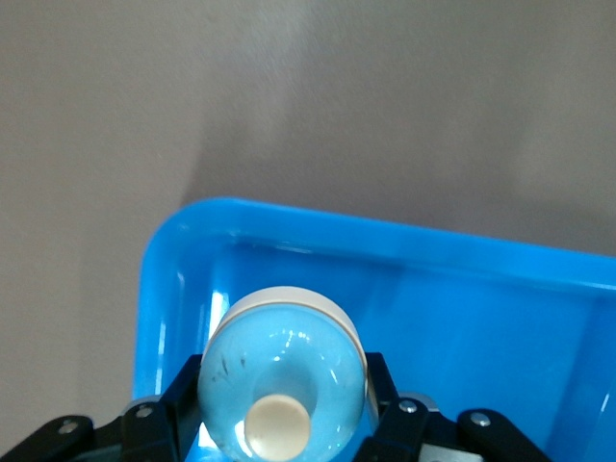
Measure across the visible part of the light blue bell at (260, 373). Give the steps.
Real size ~ 5.7 cm
Edges: (199, 373), (368, 373)
Size in pixels = 368 - 199 = 169 px
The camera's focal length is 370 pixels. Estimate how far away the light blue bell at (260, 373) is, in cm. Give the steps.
Depth = focal length * real size / size in pixels = 370 * 5.7 / 169 = 12.5 cm
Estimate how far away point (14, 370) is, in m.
0.195
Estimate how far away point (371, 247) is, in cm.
14.9
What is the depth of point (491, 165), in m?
0.176
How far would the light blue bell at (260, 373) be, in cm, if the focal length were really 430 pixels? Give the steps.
Depth = focal length * real size / size in pixels = 430 * 5.7 / 169 = 14.5 cm
